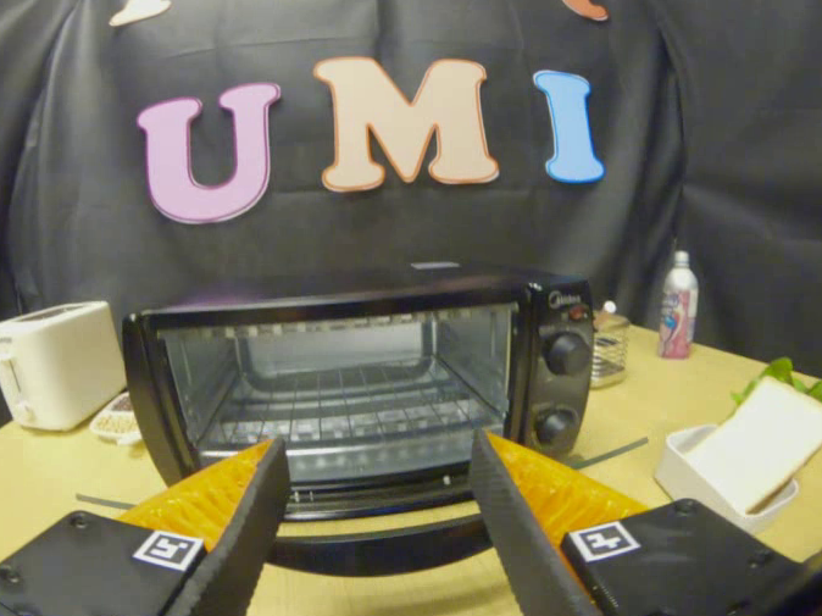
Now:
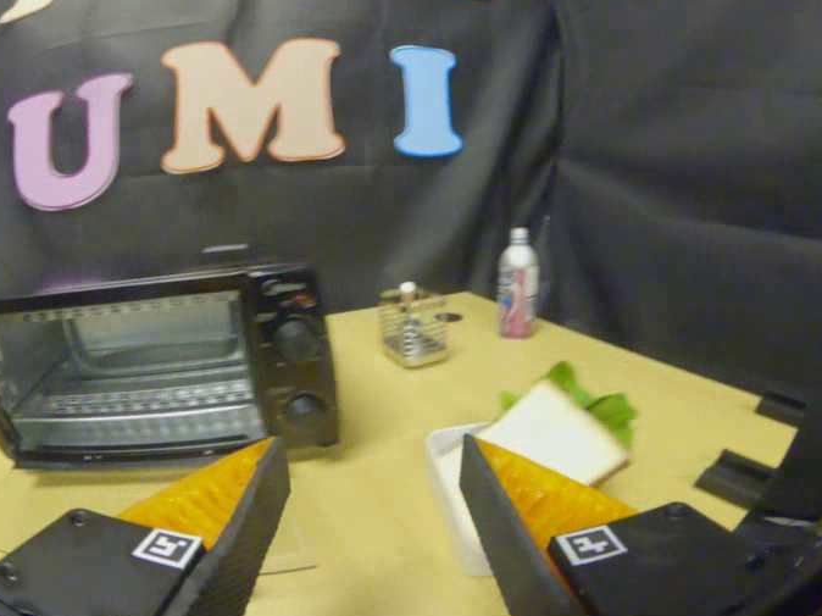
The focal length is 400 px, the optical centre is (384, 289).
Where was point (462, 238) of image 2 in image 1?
[608, 264]
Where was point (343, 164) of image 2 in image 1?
[497, 188]
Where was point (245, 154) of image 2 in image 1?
[406, 174]
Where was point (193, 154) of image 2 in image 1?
[354, 171]
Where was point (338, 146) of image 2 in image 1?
[494, 170]
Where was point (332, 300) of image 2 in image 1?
hidden
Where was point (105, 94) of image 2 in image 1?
[252, 105]
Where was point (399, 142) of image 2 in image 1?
[549, 167]
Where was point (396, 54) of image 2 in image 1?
[538, 78]
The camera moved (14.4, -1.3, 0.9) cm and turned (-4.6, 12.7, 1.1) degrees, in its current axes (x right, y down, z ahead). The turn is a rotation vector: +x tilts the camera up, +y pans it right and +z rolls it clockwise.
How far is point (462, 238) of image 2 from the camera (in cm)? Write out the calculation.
Same point in image 1: (608, 264)
Lens distortion: too large to triangulate
Depth by eye ≈ 90.2 cm
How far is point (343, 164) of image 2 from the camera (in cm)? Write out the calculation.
Same point in image 1: (497, 188)
Lens distortion: too large to triangulate
Depth by eye ≈ 77.8 cm
